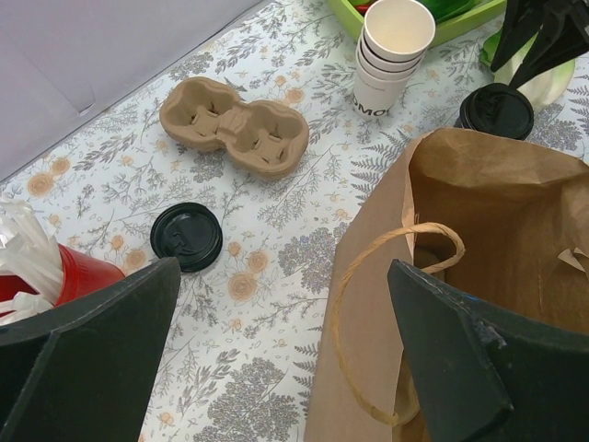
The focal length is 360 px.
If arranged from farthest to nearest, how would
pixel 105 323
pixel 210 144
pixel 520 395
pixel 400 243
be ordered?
1. pixel 210 144
2. pixel 400 243
3. pixel 105 323
4. pixel 520 395

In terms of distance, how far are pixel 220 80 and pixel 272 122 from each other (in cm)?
14.9

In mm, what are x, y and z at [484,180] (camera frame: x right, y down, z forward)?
(144, -32, 262)

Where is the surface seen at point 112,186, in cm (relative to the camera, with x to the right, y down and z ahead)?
(-26.9, -5.8, 55.3)

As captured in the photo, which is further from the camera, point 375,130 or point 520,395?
point 375,130

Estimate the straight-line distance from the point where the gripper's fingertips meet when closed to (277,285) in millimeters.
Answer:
364

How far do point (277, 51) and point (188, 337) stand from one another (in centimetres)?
48.7

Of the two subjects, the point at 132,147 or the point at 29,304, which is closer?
the point at 29,304

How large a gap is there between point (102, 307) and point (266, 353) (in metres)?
0.418

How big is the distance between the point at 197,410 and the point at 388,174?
388 millimetres

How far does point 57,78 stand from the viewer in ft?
1.704

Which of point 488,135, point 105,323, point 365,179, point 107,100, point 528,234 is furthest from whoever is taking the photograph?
point 107,100

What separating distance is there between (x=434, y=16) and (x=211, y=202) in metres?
0.433

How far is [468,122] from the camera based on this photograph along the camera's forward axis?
1.495ft

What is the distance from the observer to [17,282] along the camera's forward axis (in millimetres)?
350

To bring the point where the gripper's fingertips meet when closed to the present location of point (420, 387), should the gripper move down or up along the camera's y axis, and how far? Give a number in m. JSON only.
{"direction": "down", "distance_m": 0.035}

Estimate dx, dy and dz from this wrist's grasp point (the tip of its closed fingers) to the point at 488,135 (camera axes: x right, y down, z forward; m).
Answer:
(0.135, -0.077, 0.089)

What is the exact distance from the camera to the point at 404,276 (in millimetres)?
132

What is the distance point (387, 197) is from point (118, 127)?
495mm

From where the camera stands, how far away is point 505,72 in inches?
21.60

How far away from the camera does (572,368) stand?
0.054m

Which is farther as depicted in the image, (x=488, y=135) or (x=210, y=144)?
(x=210, y=144)

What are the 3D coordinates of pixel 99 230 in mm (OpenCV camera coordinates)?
(-278, 9, 533)

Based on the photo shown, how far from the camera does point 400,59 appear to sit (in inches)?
17.10

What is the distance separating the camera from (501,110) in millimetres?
450

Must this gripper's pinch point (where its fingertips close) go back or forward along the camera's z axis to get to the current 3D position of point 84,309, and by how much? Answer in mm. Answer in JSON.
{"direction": "back", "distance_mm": 60}

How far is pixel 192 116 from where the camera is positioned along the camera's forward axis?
560 mm
